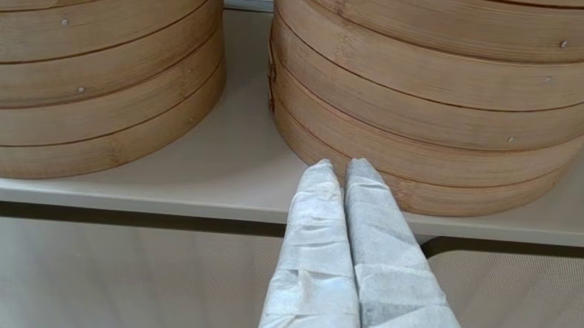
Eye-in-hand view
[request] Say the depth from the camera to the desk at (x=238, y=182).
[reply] 309 millimeters.
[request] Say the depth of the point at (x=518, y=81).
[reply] 217 millimeters.
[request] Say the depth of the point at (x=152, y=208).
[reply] 296 millimeters.
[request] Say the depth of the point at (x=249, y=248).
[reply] 301 millimeters.
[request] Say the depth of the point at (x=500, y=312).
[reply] 312 millimeters.
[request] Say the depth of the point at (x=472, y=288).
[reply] 295 millimeters.
